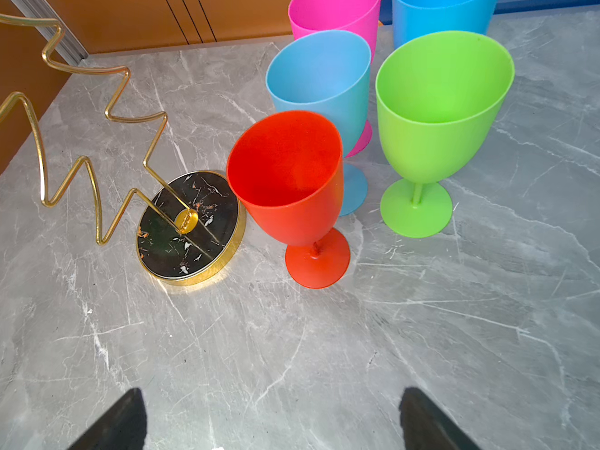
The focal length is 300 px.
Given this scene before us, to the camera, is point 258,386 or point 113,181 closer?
point 258,386

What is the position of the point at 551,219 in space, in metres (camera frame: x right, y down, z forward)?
(0.246, -0.004, 0.326)

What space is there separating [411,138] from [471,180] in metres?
0.183

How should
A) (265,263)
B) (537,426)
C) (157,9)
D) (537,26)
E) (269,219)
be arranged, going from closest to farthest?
(269,219), (537,426), (265,263), (537,26), (157,9)

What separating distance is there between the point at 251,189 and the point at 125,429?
18.7cm

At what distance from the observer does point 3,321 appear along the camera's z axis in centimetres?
41.1

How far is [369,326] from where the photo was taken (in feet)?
1.028

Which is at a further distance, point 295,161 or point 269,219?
point 295,161

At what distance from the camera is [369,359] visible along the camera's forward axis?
300 mm

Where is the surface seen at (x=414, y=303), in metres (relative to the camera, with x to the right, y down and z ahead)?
(0.112, 0.074, 0.315)

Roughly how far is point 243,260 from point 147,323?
14.1 centimetres

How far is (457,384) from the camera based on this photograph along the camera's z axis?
0.279 m

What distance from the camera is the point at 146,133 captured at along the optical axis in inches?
20.89

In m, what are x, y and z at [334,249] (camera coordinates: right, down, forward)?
(0.037, 0.027, 0.355)

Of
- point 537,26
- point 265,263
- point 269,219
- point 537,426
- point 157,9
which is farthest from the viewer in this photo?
point 157,9

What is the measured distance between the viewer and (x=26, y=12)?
2.087ft

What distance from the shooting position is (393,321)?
12.25 inches

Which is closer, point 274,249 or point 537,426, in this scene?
point 537,426

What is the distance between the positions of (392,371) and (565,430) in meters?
0.126

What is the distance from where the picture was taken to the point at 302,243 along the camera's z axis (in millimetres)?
250

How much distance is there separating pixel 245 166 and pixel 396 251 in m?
0.193

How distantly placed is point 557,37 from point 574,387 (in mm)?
398

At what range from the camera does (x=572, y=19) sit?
17.07 inches
